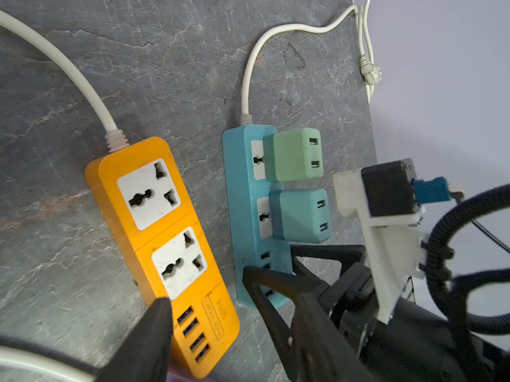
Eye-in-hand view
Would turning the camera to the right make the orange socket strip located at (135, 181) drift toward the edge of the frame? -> Yes
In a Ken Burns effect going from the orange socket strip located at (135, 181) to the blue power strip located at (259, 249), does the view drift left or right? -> Right
